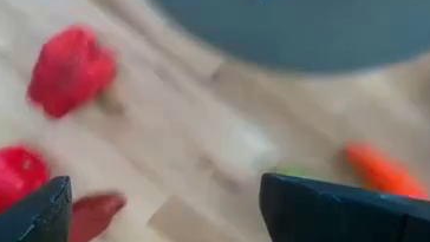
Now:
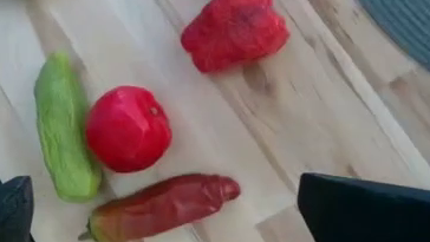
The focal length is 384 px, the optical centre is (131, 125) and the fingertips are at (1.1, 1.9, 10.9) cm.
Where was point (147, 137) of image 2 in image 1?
[24, 189]
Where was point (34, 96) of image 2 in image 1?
out of view
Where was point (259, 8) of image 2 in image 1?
[83, 53]
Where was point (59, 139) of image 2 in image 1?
out of view
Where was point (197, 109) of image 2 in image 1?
[69, 144]
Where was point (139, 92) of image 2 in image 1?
[10, 152]
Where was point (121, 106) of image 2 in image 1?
out of view
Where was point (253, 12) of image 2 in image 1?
[79, 58]
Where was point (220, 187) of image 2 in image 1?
[105, 204]
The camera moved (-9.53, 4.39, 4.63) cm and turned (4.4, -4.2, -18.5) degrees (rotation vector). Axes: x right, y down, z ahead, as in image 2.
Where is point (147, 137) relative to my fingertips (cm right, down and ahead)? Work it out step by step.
Match in image 1: (24, 189)
Lens distortion: small
Without the rotation = (24, 189) rotated by (-4.4, 4.2, 18.5) degrees = (33, 185)
Disparity in x = 33 − 147 = -114 px
Pixels from centre = 33 − 131 = -98 px
Depth = (focal length × move right − pixels from centre × move ahead) ÷ disparity = (384 × (-9.53) − (-98) × 4.63) ÷ (-114) = (-3659.52 − (-453.74)) ÷ (-114) = -3205.78 ÷ (-114) = 28.1 cm
Right of the camera = (x − centre x) × depth ÷ focal length = (147 − 131) × 28.1 ÷ 384 = 1.2 cm
Down from the camera = (y − centre y) × depth ÷ focal length = (137 − 125) × 28.1 ÷ 384 = 0.9 cm
From the fingertips = (right, down, depth) − fingertips = (1.2, 0.9, 28.1) − (1.1, 1.9, 10.9) = (0.1, -1.0, 17.2) cm
If I closed now, would that point be between the fingertips? no
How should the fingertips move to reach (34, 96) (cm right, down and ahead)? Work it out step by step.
Match in image 1: out of view, so can't triangulate
Estimated depth ≈ 32.8 cm
Right of the camera = (x − centre x) × depth ÷ focal length = (34 − 131) × 32.8 ÷ 384 = -8.3 cm
Down from the camera = (y − centre y) × depth ÷ focal length = (96 − 125) × 32.8 ÷ 384 = -2.5 cm
From the fingertips = (right, down, depth) − fingertips = (-8.3, -2.5, 32.8) − (1.1, 1.9, 10.9) = (-9.4, -4.4, 21.9) cm
If I closed now, would that point be between the fingertips? no
